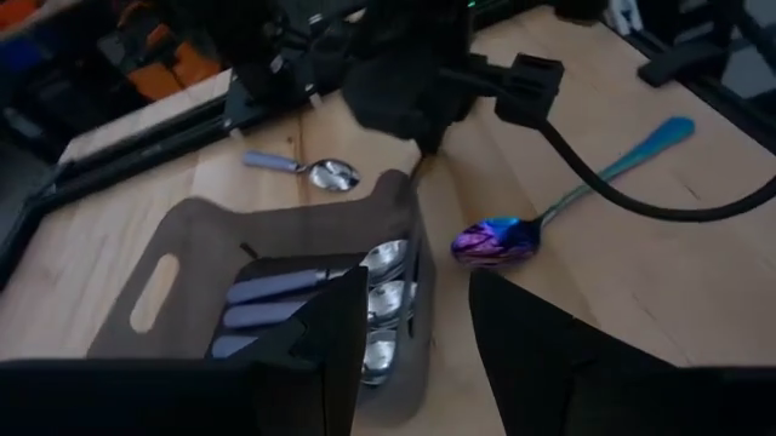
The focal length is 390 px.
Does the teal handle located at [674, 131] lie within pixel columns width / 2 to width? yes
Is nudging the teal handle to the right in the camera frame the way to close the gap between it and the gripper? no
